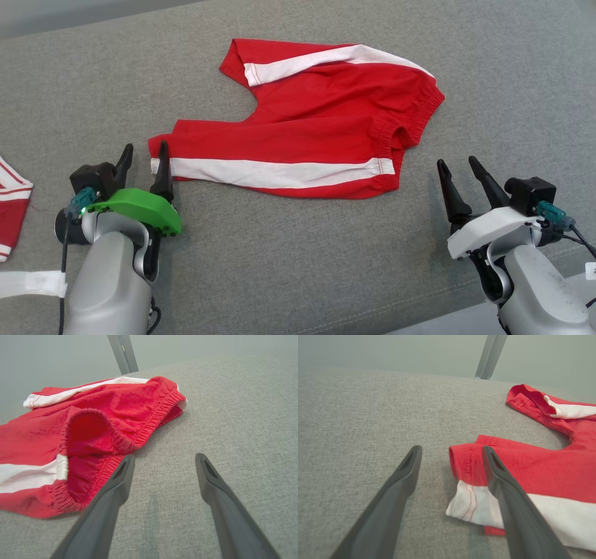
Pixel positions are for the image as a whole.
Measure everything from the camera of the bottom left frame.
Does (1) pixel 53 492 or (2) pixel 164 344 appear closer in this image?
(1) pixel 53 492

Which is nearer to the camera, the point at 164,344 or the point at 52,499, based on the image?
the point at 52,499

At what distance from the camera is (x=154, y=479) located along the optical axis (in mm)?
147

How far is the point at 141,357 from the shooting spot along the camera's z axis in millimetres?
606

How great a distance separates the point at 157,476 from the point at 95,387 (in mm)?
182

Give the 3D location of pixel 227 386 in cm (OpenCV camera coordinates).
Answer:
(12.0, -9.3, 22.4)

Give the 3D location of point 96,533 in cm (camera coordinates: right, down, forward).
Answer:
(-2.0, 3.3, 6.0)

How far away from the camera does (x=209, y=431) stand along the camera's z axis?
0.556 feet

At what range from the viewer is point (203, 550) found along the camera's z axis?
10.6 centimetres

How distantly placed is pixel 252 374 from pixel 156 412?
191mm

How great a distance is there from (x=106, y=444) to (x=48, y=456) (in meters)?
0.067

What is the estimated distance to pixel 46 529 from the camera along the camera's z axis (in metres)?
0.141

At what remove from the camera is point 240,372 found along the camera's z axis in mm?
247

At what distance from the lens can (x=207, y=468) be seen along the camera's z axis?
0.299 ft

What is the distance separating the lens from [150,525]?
124 millimetres

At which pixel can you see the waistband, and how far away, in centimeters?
[150,425], 16.6 centimeters

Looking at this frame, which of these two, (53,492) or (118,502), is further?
(53,492)

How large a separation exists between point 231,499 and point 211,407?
154mm
